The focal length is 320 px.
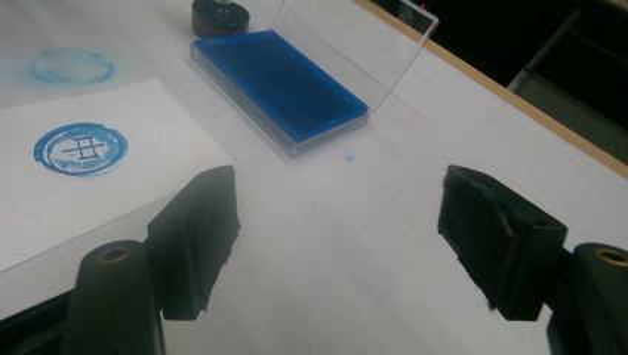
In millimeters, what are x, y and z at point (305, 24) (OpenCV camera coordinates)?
(-7, -147, 307)

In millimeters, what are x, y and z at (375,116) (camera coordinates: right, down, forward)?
(57, -56, 294)

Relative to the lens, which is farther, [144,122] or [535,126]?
[535,126]

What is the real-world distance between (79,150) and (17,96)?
5.9 cm

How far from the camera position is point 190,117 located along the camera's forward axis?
0.227 meters

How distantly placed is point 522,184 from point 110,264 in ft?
1.047

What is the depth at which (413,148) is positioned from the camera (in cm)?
27.8

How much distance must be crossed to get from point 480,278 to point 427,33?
0.214 meters

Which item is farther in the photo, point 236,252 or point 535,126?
point 535,126

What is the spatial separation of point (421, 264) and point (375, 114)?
14.7 centimetres

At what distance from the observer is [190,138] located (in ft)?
0.703

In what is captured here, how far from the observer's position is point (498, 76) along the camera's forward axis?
1.535 meters

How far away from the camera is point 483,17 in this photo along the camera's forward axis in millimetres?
1510

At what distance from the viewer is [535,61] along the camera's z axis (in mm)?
1400

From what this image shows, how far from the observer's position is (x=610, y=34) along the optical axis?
1219mm

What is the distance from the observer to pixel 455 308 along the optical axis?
185 mm

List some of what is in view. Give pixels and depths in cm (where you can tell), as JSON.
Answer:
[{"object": "white sheet", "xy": [82, 173], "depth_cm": 17.6}, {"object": "smudged blue ring", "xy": [71, 65]}]

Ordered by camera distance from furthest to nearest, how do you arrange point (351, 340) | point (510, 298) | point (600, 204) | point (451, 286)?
point (600, 204) > point (451, 286) > point (351, 340) > point (510, 298)
